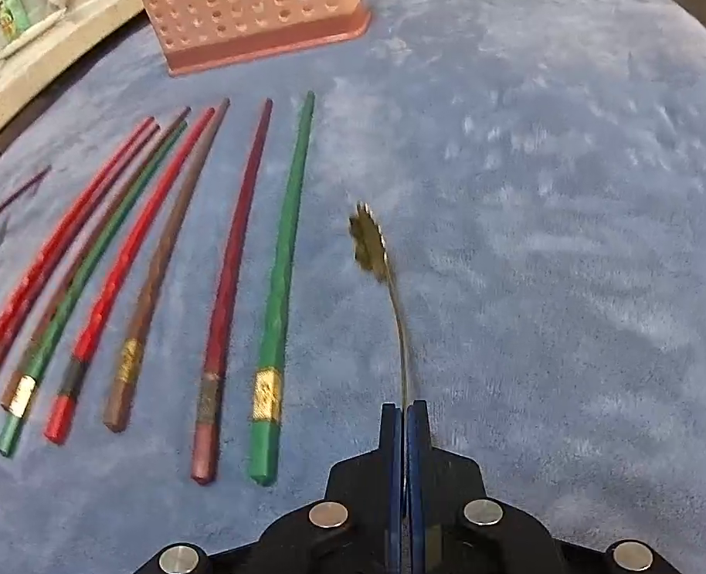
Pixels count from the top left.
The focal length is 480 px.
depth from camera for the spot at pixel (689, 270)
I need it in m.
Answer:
Estimated at 0.15 metres.
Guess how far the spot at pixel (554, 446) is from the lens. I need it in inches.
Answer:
5 inches from the camera.
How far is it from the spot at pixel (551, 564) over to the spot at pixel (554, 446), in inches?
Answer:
roughly 3 inches
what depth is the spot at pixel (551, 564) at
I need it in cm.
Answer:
It's about 6 centimetres away.
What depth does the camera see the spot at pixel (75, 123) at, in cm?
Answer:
The camera is 39 centimetres from the spot at pixel (75, 123).
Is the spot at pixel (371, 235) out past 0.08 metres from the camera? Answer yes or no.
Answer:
yes
